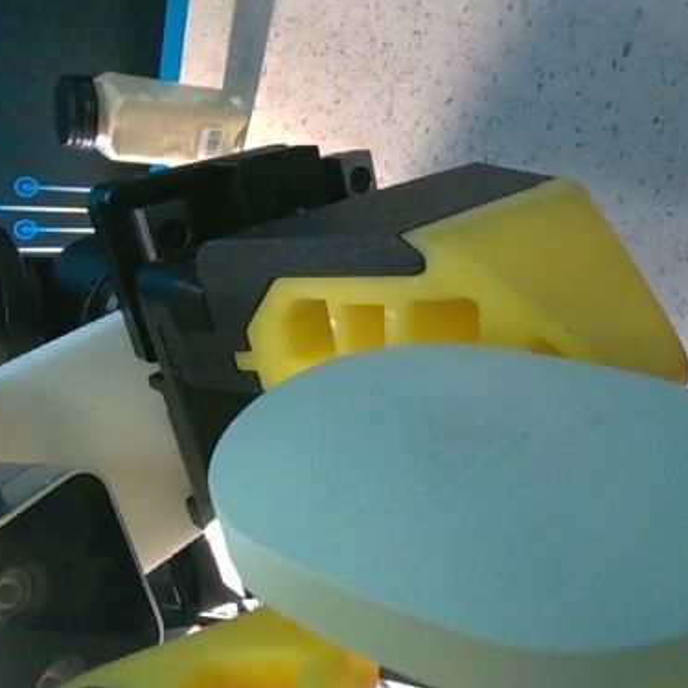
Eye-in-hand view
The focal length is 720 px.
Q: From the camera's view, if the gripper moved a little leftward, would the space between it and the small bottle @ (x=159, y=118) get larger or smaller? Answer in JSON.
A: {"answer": "smaller"}
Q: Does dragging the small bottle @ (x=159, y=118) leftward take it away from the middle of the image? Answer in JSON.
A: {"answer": "yes"}
